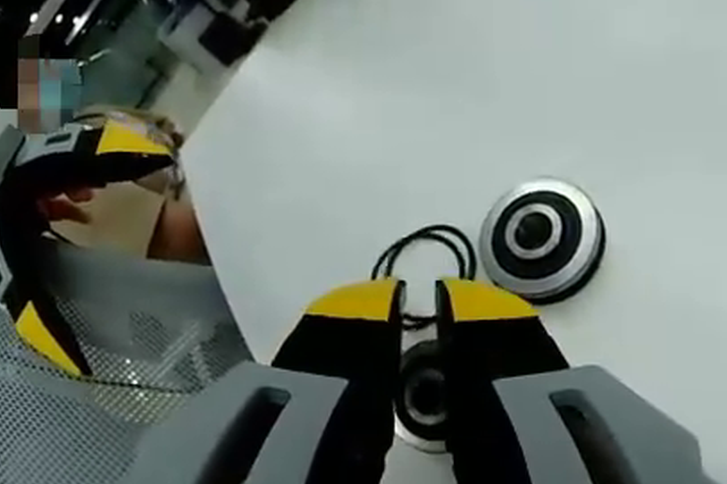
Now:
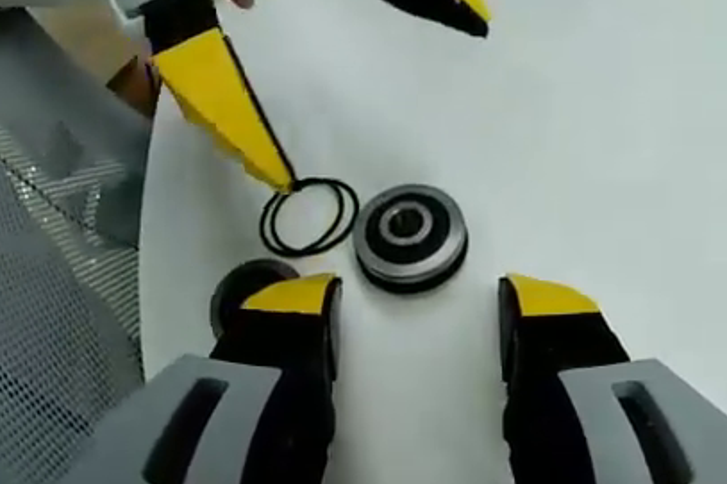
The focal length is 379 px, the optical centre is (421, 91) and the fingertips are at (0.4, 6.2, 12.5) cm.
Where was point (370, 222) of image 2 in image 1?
[495, 245]
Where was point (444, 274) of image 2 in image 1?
[591, 268]
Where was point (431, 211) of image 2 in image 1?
[553, 207]
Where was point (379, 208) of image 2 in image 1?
[497, 227]
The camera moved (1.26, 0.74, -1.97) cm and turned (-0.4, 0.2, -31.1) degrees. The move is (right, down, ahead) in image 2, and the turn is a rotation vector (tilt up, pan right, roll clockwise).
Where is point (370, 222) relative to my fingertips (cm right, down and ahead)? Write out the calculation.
Same point in image 1: (495, 245)
Lens distortion: too large to triangulate
Estimated depth ≈ 13.6 cm
Right of the camera ≈ -1.9 cm
Down from the camera ≈ 4.9 cm
Offset = (right, down, depth) − fingertips = (-1.9, 4.9, 13.6) − (0.4, 6.2, 12.5) = (-2.3, -1.3, 1.1) cm
Between the fingers? maybe
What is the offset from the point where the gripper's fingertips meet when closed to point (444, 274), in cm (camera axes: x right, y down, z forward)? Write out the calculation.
Same point in image 1: (591, 268)
Lens distortion: too large to triangulate
Estimated depth ≈ 12.6 cm
Right of the camera ≈ 0.8 cm
Down from the camera ≈ 6.7 cm
Offset = (right, down, depth) − fingertips = (0.8, 6.7, 12.6) − (0.4, 6.2, 12.5) = (0.4, 0.5, 0.1) cm
Between the fingers? yes
